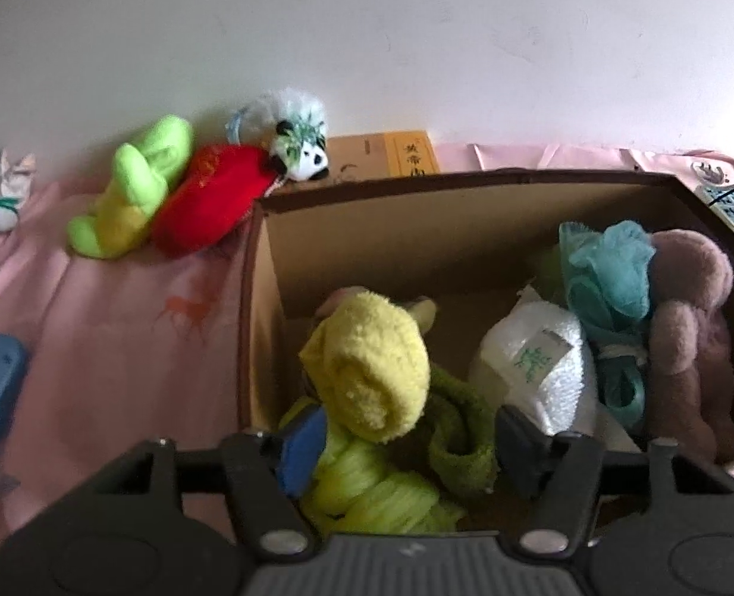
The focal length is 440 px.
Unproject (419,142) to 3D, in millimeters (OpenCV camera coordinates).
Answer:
(60, -188, 508)

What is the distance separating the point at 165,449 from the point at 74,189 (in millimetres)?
579

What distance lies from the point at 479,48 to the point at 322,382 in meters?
0.44

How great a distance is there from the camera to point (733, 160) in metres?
0.52

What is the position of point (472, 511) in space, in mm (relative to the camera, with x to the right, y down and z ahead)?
(55, 116, 216)

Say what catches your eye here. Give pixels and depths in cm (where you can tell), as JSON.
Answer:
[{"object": "pink cloth", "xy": [122, 338], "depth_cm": 34.5}, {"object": "red plush", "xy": [206, 201], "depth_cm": 38.8}, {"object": "cardboard box", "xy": [259, 290]}]

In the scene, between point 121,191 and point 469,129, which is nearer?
point 121,191

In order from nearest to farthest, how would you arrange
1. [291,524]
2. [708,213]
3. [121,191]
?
[291,524], [708,213], [121,191]

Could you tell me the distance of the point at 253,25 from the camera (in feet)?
1.37

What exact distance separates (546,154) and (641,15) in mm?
243

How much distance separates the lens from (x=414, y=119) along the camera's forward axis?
1.692 feet

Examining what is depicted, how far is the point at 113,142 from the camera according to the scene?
493mm

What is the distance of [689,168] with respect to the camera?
1.646 ft

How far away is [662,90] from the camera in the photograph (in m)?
0.47

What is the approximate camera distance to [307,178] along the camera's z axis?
45.6 centimetres

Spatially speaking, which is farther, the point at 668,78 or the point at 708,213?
the point at 668,78

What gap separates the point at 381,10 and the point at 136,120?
1.075 ft

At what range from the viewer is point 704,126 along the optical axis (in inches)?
19.89
